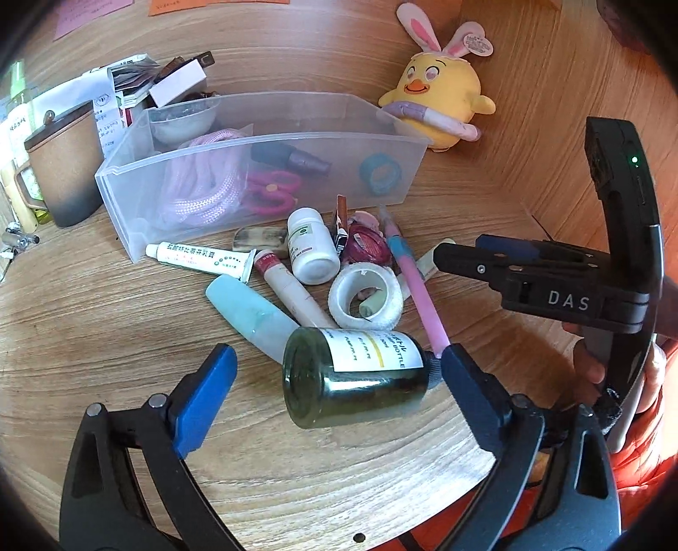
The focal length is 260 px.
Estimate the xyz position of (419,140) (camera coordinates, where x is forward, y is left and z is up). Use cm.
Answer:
(19.0, -6.7, 11.2)

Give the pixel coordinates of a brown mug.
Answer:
(64, 170)

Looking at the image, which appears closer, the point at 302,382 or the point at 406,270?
the point at 302,382

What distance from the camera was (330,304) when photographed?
135 mm

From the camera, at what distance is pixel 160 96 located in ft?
0.673

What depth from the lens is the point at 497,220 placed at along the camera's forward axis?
0.906 feet

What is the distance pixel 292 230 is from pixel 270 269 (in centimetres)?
3.2

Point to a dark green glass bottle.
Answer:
[356, 382]

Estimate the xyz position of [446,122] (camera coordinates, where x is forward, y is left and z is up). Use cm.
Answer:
(29.1, -14.8, 20.7)

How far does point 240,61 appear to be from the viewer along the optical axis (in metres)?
0.270

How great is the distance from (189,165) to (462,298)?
0.210m

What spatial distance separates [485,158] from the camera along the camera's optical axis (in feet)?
1.210

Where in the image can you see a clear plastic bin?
(271,140)

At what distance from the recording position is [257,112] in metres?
0.250

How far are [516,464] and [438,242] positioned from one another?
20.2 centimetres

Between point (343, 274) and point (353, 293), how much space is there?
1.3 centimetres

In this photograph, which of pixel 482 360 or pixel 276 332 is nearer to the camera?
pixel 276 332

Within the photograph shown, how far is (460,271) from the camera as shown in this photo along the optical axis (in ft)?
0.480

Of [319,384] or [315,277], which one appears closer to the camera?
[319,384]

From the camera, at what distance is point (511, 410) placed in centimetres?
5.7
